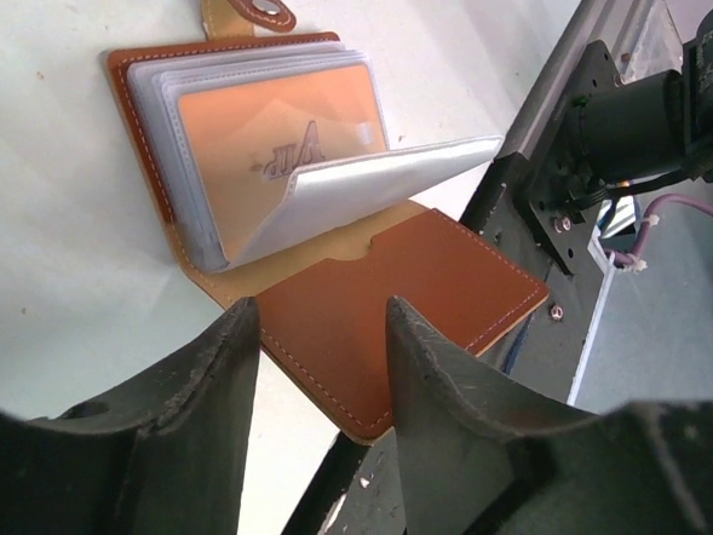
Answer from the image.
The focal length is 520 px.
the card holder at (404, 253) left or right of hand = right
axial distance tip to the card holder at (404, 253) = 4 cm
